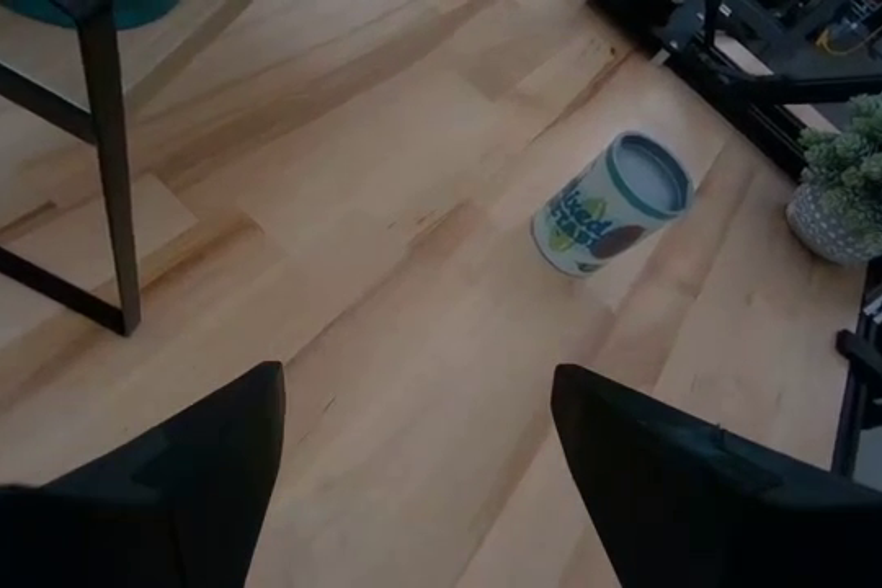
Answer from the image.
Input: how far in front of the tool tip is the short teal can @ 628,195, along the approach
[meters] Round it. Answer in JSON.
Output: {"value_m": 0.23}
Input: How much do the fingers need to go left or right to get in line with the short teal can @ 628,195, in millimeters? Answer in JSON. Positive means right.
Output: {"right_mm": 141}
